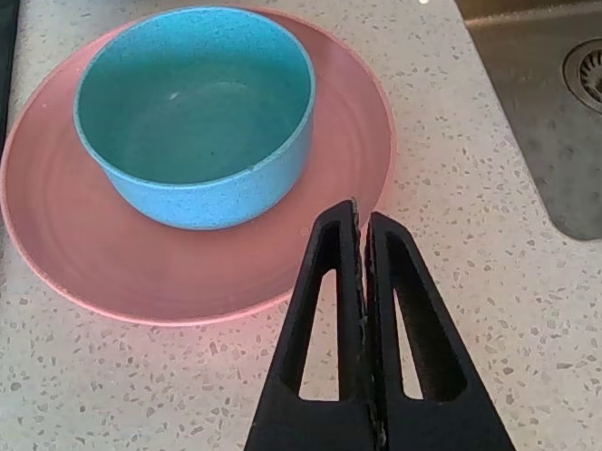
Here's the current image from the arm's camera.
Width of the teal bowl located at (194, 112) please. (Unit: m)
0.119 meters
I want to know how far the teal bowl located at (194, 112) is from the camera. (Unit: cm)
34.4 centimeters
